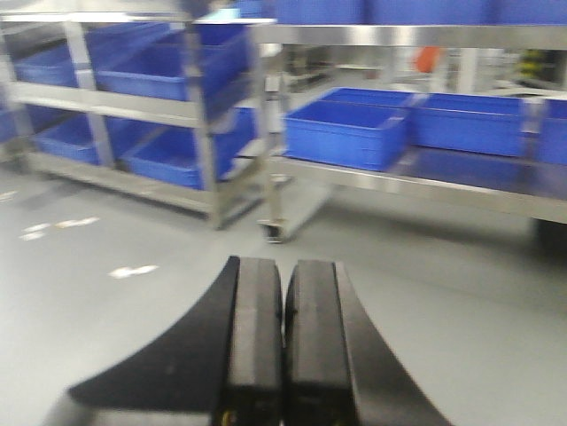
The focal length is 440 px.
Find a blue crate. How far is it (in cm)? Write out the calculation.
Position in the image: (351, 135)
Endpoints: (286, 128), (406, 141)
Apparent span = sqrt((406 - 286)**2 + (141 - 128)**2) = 121 px
Real span ~ 46.3 cm
Distance from the camera = focal length * real span / apparent span = 440 * 46.3 / 121 = 168.4 cm
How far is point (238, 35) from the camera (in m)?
1.927
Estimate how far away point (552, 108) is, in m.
1.631
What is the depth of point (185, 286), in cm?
159.4
